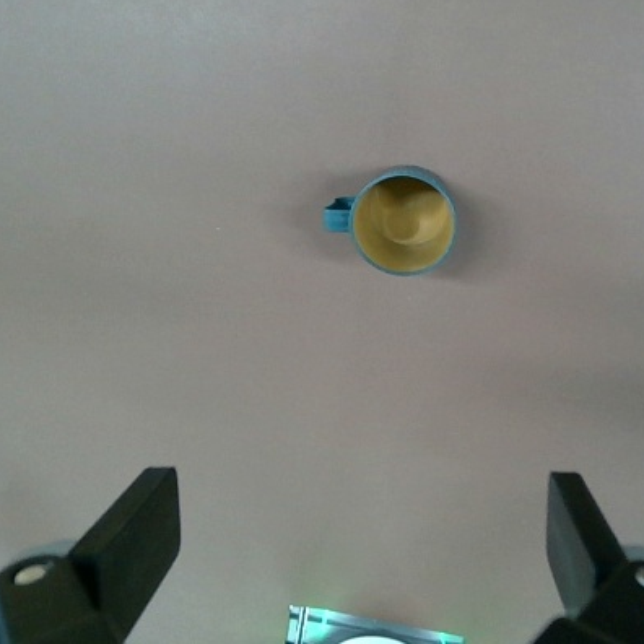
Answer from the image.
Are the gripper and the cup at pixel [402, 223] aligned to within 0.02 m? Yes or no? No
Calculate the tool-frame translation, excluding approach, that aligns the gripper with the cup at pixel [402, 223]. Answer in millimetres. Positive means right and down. [7, -41]
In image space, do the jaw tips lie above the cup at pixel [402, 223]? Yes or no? No
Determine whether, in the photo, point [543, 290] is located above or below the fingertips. Above
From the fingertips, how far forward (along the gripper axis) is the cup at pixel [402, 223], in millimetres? 423
